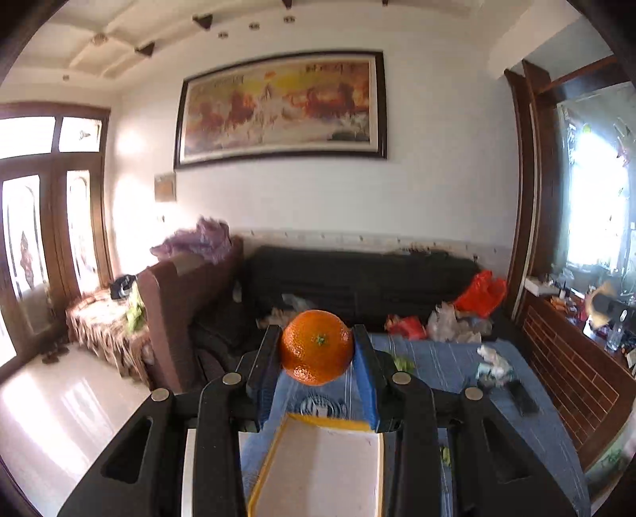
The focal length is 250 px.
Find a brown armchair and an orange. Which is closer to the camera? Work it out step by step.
Brown armchair: pixel (175, 288), depth ≈ 121.6 cm
Orange: pixel (317, 343), depth ≈ 10.3 cm
Depths: 10.3 < 121.6
Answer: orange
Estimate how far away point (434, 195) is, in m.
1.691
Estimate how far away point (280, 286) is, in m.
1.773
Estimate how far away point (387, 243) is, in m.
1.844
